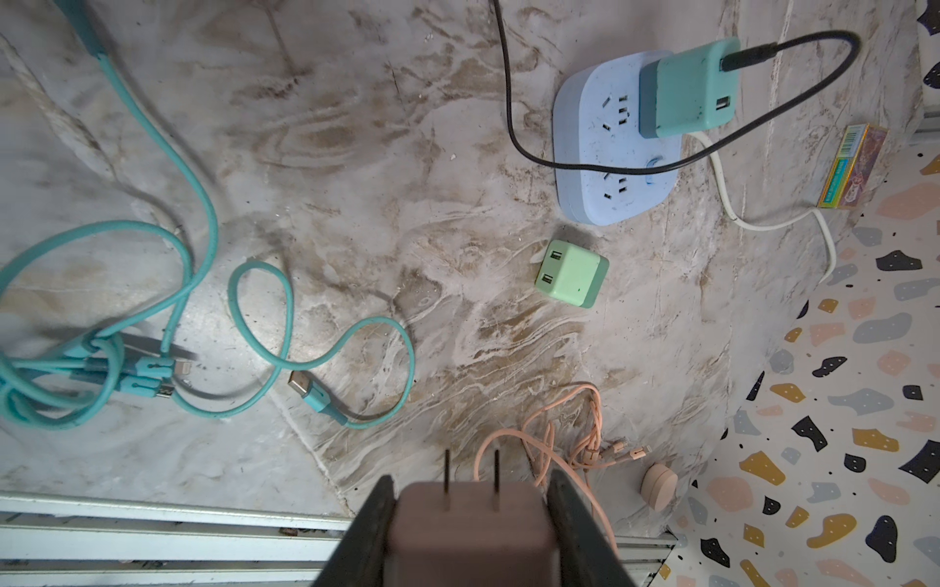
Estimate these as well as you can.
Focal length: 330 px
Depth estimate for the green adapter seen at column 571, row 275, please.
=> 24.8 cm.
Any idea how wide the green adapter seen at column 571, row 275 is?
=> 5.0 cm.
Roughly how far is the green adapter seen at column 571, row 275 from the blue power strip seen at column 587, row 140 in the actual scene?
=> 8.6 cm.
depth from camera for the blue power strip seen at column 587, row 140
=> 21.2 cm.
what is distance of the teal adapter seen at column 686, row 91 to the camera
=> 19.0 cm.
